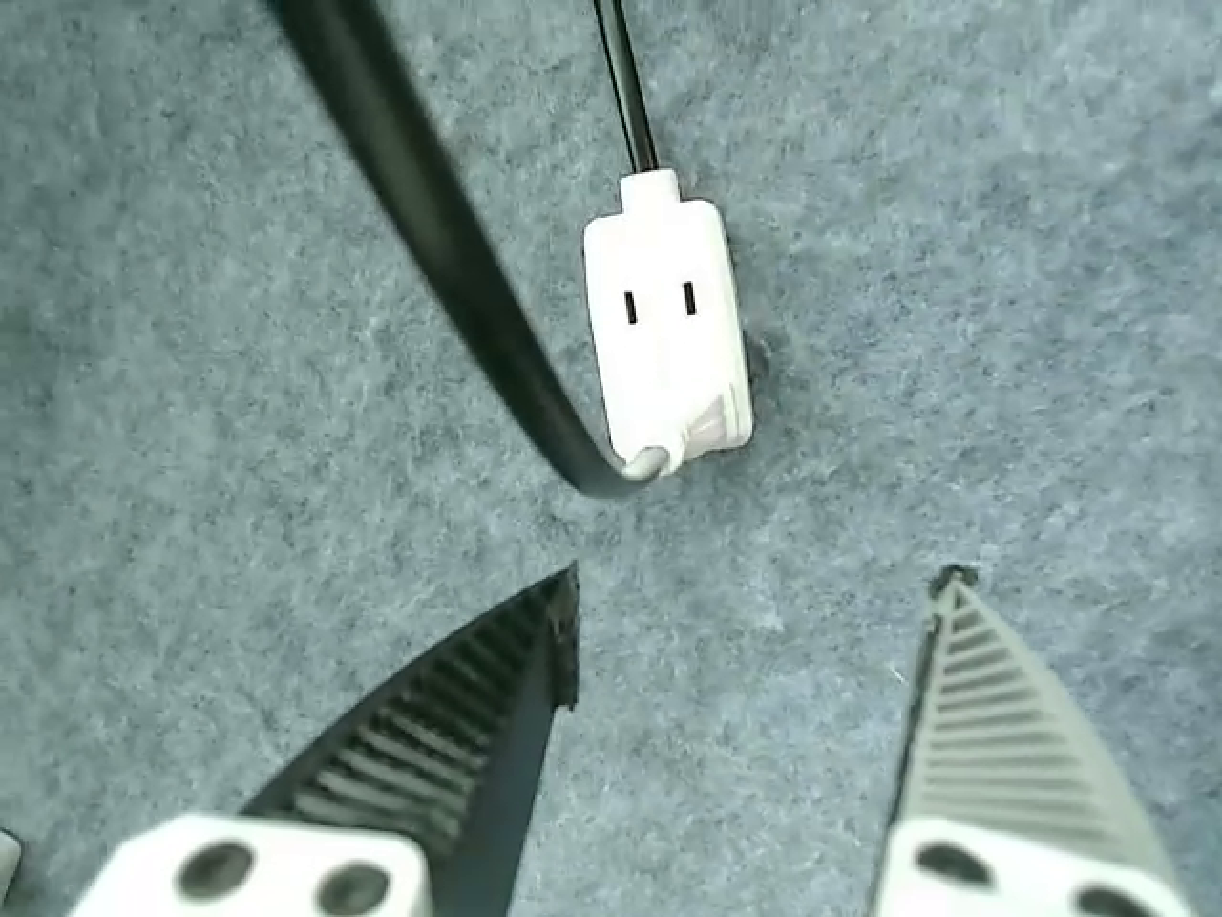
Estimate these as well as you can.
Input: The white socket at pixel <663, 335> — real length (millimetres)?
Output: 57 mm
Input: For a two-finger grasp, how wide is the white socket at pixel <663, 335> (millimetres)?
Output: 29 mm
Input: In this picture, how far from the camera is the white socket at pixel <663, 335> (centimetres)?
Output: 17.2 cm
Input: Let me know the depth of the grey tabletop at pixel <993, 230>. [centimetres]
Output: 17.7 cm
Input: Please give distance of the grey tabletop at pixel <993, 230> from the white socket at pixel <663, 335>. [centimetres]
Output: 7.2 cm
